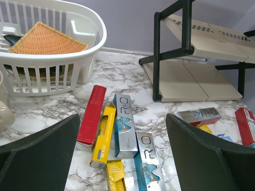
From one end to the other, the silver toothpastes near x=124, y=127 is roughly 189 millimetres.
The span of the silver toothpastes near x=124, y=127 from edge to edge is 54 millimetres.
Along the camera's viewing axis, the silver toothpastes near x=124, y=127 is 420 millimetres out.
